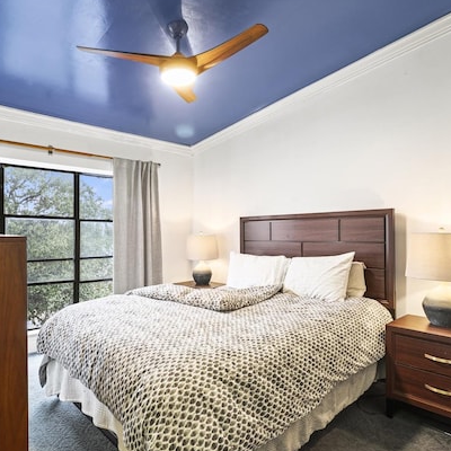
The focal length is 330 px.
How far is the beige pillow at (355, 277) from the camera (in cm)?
282.0
